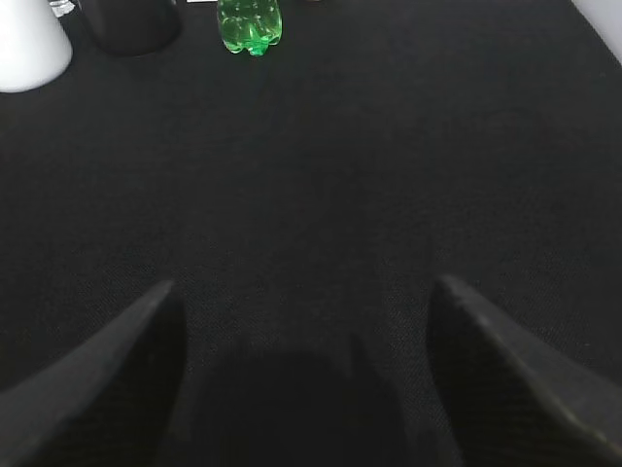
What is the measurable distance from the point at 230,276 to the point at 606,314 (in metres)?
0.189

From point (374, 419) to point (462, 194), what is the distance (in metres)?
0.143

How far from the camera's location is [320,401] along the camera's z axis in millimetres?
215

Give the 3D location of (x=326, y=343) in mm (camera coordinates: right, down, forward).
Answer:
(6, 62, 231)

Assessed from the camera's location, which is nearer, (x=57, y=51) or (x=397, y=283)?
(x=397, y=283)

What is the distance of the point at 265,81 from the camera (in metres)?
0.369

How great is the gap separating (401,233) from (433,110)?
113 mm

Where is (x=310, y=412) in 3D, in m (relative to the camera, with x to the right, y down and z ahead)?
(-0.001, 0.087, 0.212)

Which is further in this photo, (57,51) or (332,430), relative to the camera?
(57,51)

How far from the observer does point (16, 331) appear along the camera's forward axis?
24.2 cm

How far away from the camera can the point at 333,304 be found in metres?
0.245

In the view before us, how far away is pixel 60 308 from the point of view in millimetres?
249

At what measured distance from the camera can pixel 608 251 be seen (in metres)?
0.257

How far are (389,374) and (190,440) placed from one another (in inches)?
3.61

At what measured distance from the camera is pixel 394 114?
33.7cm

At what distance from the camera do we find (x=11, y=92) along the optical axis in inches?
14.11

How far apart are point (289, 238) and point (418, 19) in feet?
0.828

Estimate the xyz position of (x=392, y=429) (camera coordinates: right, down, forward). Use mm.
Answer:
(34, 92, 206)

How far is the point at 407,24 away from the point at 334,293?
0.881ft

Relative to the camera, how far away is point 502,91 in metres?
0.346

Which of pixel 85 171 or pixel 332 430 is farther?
pixel 85 171
